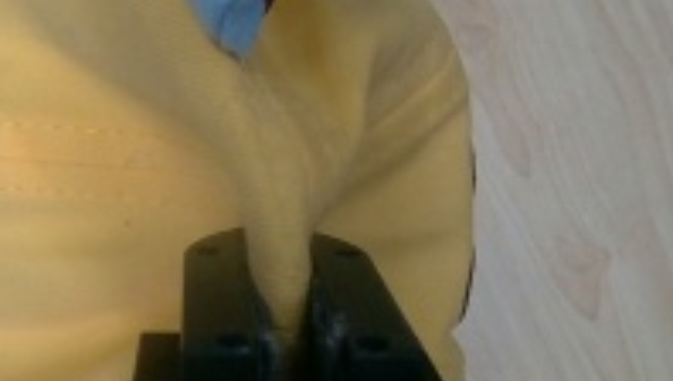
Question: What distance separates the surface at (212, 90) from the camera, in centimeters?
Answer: 10

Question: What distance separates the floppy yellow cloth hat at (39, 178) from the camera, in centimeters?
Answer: 12

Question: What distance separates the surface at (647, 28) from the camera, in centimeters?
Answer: 33

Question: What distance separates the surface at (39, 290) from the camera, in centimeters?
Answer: 13

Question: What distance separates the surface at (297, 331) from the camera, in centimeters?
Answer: 10

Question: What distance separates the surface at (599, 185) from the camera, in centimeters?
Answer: 32

